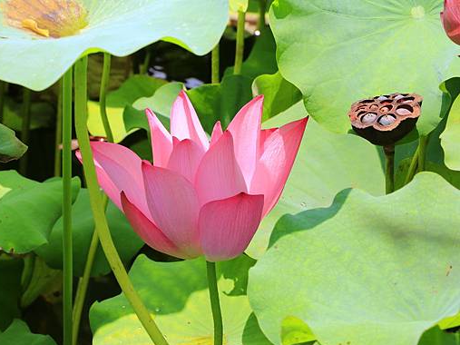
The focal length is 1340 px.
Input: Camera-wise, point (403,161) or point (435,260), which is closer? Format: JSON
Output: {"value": "point (435,260)"}
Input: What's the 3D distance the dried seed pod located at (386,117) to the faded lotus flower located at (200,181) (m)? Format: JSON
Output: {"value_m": 0.23}
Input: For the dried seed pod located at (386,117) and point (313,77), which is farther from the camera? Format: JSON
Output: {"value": "point (313,77)"}
